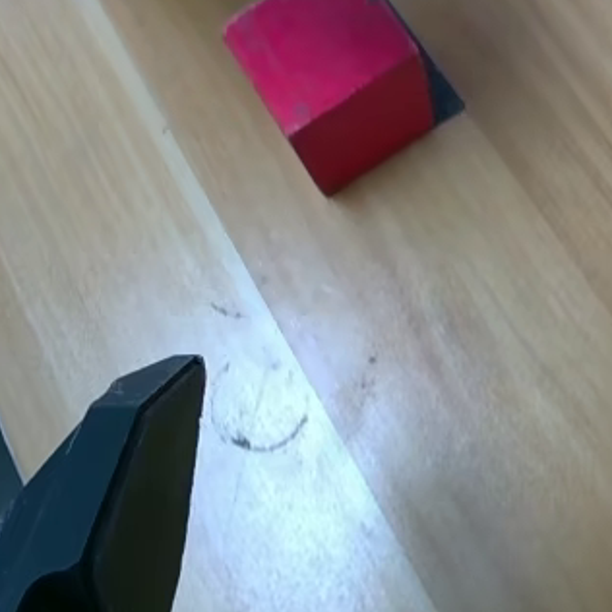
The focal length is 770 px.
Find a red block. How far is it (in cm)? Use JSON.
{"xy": [322, 45], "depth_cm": 19.6}
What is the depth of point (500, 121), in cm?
22.3
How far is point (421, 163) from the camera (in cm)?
22.5
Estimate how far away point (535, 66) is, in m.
0.23
